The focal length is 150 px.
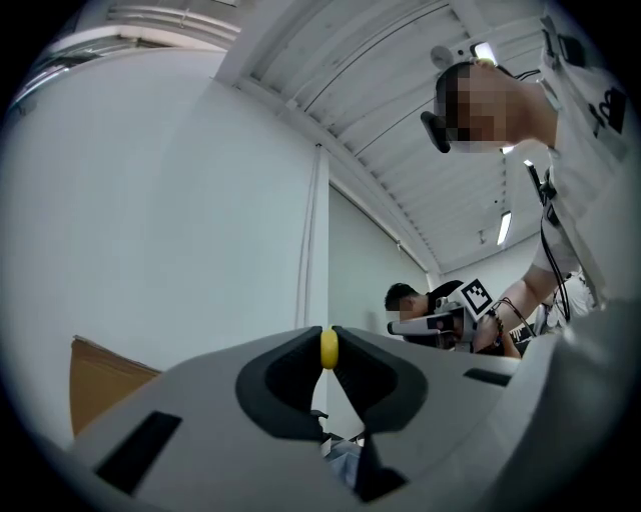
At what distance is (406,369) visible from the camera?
0.050 meters

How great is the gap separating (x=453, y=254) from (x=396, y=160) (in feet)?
11.099

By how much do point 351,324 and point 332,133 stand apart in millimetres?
1855

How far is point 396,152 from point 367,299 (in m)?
1.714

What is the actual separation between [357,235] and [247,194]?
1.138 m

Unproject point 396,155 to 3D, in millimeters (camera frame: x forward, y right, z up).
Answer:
(1543, 876, 1216)

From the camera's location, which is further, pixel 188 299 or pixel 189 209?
pixel 189 209

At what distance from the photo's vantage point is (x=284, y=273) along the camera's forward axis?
1.786ft

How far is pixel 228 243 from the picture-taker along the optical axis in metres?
0.435

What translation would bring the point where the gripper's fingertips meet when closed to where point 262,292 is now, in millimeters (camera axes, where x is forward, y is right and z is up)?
(347, -204, -68)

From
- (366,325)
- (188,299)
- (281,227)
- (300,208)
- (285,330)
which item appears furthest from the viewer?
(366,325)

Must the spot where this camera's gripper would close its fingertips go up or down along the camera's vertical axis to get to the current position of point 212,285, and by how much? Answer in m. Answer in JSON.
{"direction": "down", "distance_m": 0.032}

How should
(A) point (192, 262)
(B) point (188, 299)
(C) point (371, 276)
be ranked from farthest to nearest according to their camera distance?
1. (C) point (371, 276)
2. (A) point (192, 262)
3. (B) point (188, 299)

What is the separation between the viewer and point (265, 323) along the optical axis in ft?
1.382

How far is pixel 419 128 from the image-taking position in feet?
3.995

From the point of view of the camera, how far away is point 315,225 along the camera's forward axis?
0.745 meters

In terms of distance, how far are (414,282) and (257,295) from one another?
263.6cm

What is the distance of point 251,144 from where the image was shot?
26.70 inches

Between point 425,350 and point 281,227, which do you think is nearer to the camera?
point 425,350

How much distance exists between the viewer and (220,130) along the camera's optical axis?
0.555 metres

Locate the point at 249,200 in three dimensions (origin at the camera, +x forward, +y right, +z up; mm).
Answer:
(553, -299, 220)

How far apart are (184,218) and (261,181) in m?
0.388

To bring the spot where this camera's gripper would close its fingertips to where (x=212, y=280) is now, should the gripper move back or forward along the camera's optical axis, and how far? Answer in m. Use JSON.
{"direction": "forward", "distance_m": 0.254}

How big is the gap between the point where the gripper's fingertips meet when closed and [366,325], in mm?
1102

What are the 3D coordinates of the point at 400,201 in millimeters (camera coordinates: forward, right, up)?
(2157, 1193, 843)

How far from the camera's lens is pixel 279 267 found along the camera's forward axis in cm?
53.9
